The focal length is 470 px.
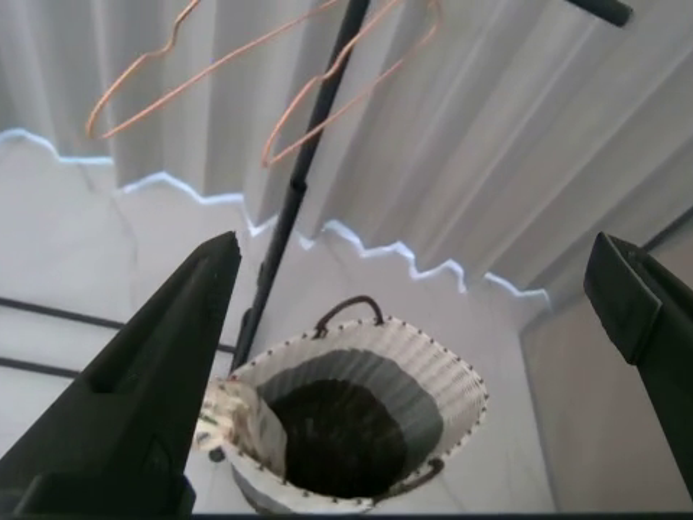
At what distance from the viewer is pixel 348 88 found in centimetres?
115.3

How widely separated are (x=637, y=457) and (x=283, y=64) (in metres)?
1.31

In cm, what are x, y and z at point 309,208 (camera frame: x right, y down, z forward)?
(-11.8, -16.4, 148.7)

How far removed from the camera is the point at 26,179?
137.0 centimetres

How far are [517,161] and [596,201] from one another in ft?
1.05

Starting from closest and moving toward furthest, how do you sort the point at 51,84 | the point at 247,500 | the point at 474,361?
the point at 247,500 < the point at 51,84 < the point at 474,361

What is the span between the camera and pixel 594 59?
1.05m

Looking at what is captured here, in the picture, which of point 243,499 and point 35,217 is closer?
point 243,499

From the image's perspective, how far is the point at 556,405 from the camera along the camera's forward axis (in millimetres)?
1419

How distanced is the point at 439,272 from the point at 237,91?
917 millimetres

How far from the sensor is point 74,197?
1.39 metres

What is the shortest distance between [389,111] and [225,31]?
16.76 inches

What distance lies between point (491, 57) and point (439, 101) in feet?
0.53

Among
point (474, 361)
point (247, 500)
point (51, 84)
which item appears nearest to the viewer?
point (247, 500)

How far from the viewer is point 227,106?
124.9 centimetres

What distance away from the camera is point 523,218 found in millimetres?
1458

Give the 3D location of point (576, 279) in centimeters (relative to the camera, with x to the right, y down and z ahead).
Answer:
(82.2, 6.8, 161.4)

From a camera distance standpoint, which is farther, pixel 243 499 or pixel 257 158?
pixel 257 158

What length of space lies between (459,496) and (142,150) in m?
1.33

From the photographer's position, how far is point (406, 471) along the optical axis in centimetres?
101.3

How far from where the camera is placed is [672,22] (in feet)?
3.21

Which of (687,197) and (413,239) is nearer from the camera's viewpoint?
(687,197)

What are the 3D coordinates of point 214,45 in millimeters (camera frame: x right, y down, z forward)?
(-310, -504, 1108)
